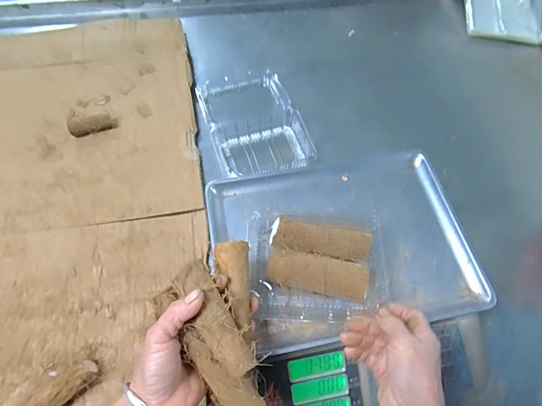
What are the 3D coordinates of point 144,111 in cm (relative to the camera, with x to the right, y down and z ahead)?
(-25.0, -18.1, 68.4)

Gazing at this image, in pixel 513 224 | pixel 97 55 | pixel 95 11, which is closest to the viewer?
pixel 513 224

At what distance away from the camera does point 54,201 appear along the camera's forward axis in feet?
1.933

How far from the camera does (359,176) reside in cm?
52.2

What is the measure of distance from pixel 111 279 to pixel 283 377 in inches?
11.78

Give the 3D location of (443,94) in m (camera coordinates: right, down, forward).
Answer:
(0.361, -0.228, 0.727)

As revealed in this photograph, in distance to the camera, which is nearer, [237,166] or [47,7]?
[237,166]

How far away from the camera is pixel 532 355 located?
1.674ft

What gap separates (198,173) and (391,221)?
344mm

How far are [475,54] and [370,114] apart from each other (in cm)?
34.5

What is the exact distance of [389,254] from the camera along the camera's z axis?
46.4 centimetres

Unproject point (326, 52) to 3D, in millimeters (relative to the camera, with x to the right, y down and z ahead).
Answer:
(125, -339, 781)

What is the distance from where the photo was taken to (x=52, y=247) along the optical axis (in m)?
0.548

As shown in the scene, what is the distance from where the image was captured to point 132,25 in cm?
75.8

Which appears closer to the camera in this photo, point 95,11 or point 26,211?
point 26,211

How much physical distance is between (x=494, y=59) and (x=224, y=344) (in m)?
0.870

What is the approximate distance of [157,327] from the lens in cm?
30.7

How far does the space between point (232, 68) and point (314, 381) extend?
0.620m

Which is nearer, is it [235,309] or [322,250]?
[235,309]

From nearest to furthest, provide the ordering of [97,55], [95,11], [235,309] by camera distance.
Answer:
1. [235,309]
2. [97,55]
3. [95,11]

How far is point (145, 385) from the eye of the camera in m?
0.295

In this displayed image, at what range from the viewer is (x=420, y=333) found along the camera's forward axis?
0.356 metres

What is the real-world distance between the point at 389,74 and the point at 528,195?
35.8 cm
